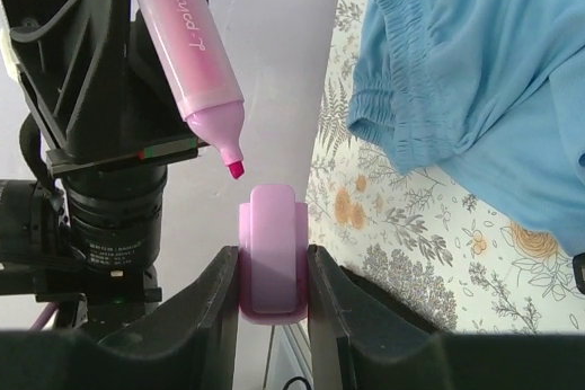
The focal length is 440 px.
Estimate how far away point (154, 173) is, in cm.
24.8
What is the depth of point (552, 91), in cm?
25.3
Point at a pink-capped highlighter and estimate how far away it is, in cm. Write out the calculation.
Pixel: (273, 221)
Edges: (273, 185), (273, 324)
Apparent span = 324 - 185 = 139 px
Real span: about 4.4 cm
Depth = focal length * real span / apparent span = 440 * 4.4 / 139 = 13.9 cm
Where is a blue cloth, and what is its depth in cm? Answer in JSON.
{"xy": [498, 67], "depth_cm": 28.8}
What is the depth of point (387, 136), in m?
0.412
